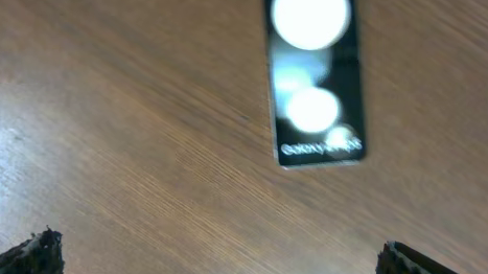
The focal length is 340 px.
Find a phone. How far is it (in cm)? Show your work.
Pixel: (317, 112)
Endpoints: (269, 61), (359, 54)
Span in the image = √((359 − 269)² + (61 − 54)²) = 90 px
Actual span ≈ 6.9 cm
Distance = focal length × actual span ÷ span in the image = 340 × 6.9 ÷ 90 = 26.1 cm
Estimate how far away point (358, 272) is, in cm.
27.8
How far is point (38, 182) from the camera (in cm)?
29.0
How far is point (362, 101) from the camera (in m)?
0.263
